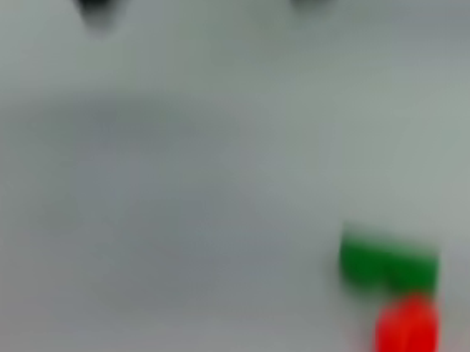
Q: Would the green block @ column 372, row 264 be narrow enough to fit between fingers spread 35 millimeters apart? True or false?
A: true
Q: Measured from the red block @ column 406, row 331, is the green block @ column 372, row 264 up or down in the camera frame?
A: up
